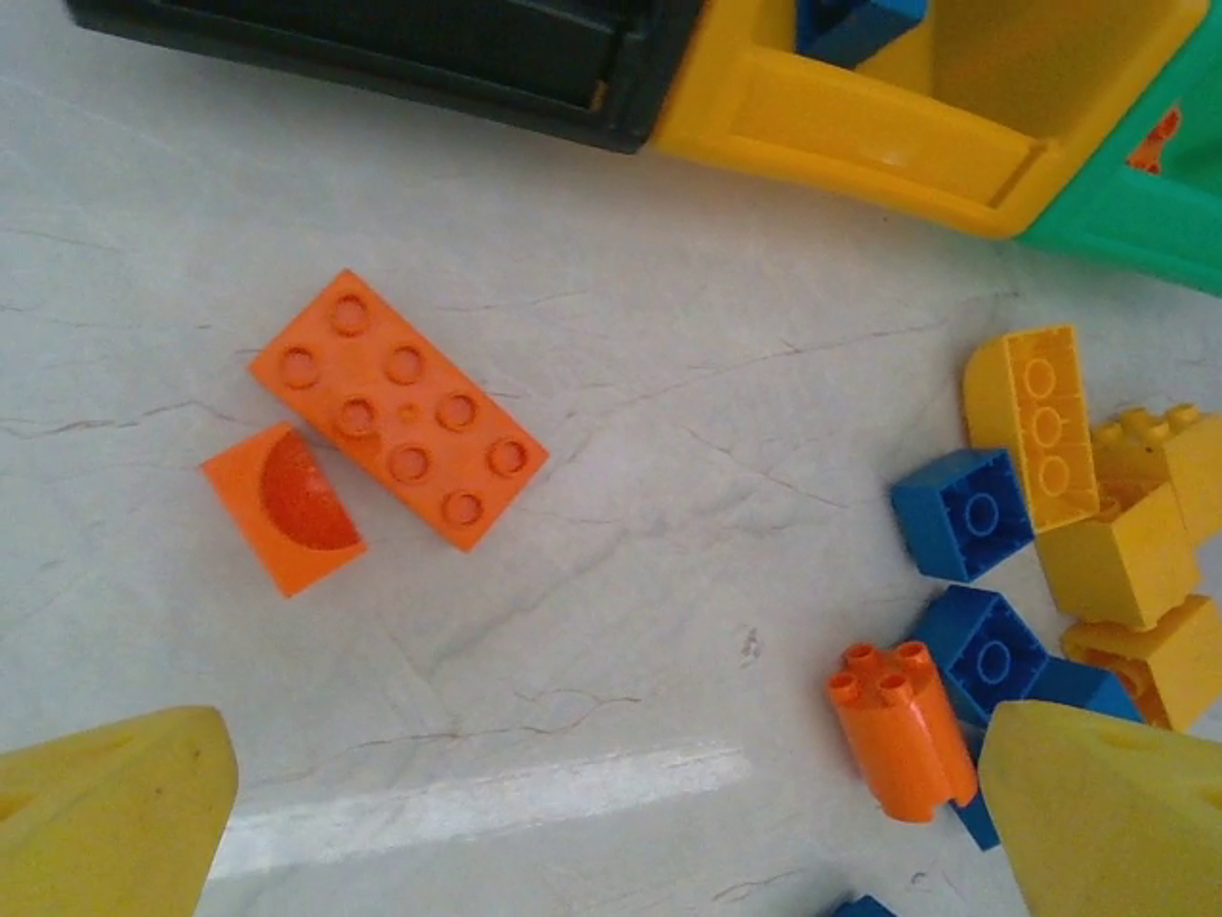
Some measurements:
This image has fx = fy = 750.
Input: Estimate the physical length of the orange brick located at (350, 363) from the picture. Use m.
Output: 0.063 metres
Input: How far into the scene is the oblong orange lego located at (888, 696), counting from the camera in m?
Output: 0.208 metres
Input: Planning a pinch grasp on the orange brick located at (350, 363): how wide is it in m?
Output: 0.031 metres
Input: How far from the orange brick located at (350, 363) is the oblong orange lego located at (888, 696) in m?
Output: 0.167 metres
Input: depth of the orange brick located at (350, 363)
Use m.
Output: 0.166 metres
